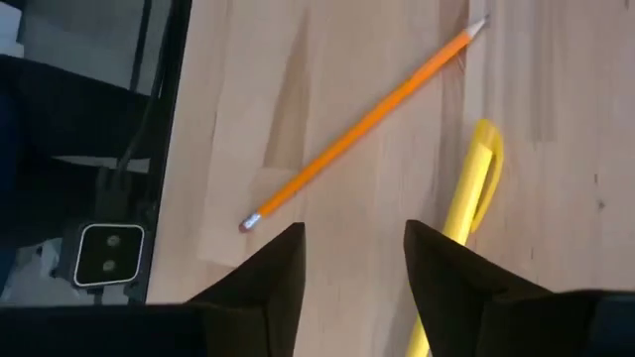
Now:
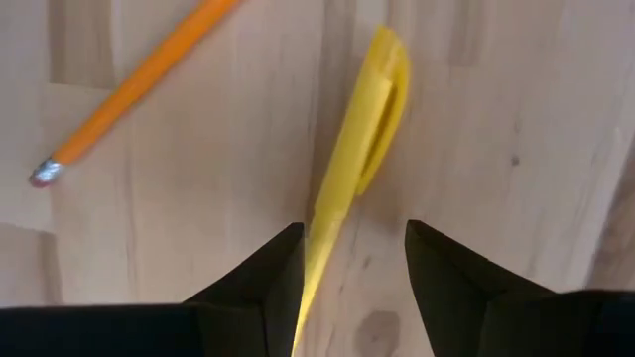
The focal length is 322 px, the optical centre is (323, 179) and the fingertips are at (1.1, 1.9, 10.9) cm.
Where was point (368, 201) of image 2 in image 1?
[483, 245]
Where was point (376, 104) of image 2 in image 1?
[482, 165]
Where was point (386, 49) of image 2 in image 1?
[486, 130]
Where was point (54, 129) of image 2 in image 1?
[259, 195]
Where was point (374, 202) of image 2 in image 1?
[492, 248]
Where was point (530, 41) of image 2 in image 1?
[592, 123]
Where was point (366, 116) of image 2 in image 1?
[475, 172]
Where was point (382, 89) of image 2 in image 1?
[486, 155]
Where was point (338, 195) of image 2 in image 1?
[455, 233]
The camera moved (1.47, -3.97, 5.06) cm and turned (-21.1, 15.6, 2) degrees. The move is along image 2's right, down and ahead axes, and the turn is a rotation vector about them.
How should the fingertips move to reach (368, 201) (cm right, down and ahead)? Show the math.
Match in image 1: (483, 245)
Lens distortion: small
With the camera's turn undone = (483, 245) rotated by (21.1, -15.6, -2) degrees = (383, 120)
Shift in y = 120 - 201 = -81 px
Pixels from centre = 120 - 179 = -59 px
Depth = (focal length × move down - pixels from centre × move ahead) / shift = (322 × (-3.97) - (-59) × 5.06) / (-81) = (-1278.34 - (-298.54)) / (-81) = -979.8 / (-81) = 12.1 cm
Right of the camera = (x - centre x) × depth / focal length = (368 - 323) × 12.1 / 322 = 1.7 cm
Down from the camera = (y - centre y) × depth / focal length = (201 - 179) × 12.1 / 322 = 0.8 cm
Offset = (right, down, depth) - fingertips = (1.7, 0.8, 12.1) - (1.1, 1.9, 10.9) = (0.6, -1.1, 1.2) cm
Is that point where the fingertips would close? maybe
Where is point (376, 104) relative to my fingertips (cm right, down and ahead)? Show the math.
Match in image 1: (482, 165)
Lens distortion: small
With the camera's turn undone = (482, 165) rotated by (21.1, -15.6, -2) degrees = (389, 41)
Shift in y = 41 - 104 = -63 px
Pixels from centre = 41 - 179 = -138 px
Depth = (focal length × move down - pixels from centre × move ahead) / shift = (322 × (-3.97) - (-138) × 5.06) / (-63) = (-1278.34 - (-698.28)) / (-63) = -580.06 / (-63) = 9.2 cm
Right of the camera = (x - centre x) × depth / focal length = (376 - 323) × 9.2 / 322 = 1.5 cm
Down from the camera = (y - centre y) × depth / focal length = (104 - 179) × 9.2 / 322 = -2.1 cm
Offset = (right, down, depth) - fingertips = (1.5, -2.1, 9.2) - (1.1, 1.9, 10.9) = (0.4, -4.0, -1.7) cm
Is that point where the fingertips would close? no
